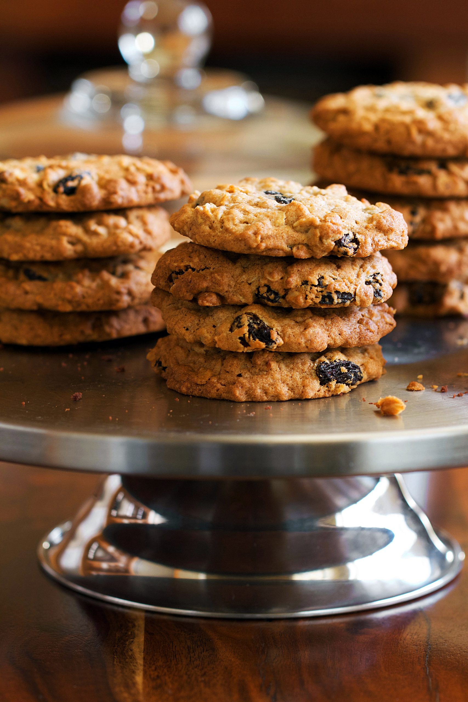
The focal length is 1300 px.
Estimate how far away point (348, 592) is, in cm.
45.5
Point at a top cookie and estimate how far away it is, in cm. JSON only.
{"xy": [288, 220], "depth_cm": 41.0}
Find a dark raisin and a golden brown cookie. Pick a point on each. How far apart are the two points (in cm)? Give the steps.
Dark raisin: at (339, 372), depth ~ 41.9 cm
Golden brown cookie: at (271, 279), depth ~ 40.7 cm
Gap in the image plane ~ 3.6 cm
Depth gap = 41.9 - 40.7 = 1.2 cm
Total distance = sqrt(gap in the image plane**2 + depth gap**2) = sqrt(3.6**2 + 1.2**2) = 3.8 cm
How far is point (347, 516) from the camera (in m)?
0.471
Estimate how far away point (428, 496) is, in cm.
57.1
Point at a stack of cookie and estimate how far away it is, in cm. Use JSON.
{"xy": [276, 292], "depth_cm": 40.8}
